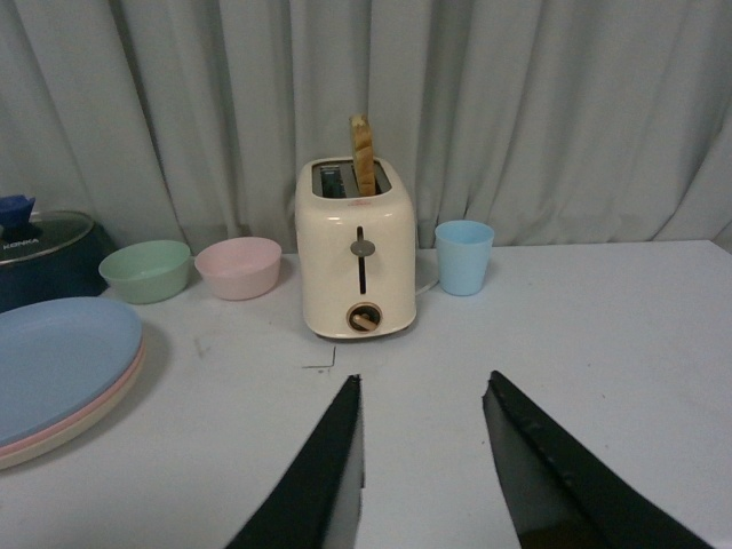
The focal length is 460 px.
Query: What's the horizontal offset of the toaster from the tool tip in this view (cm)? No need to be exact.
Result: 2 centimeters to the left
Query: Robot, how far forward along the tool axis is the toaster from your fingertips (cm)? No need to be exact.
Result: 34 centimeters
